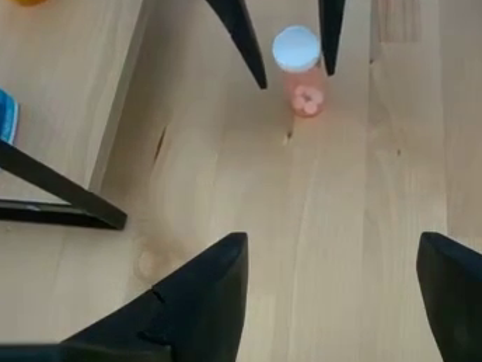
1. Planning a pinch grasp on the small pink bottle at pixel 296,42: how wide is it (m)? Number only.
0.021
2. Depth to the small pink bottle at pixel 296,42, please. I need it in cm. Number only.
24.7
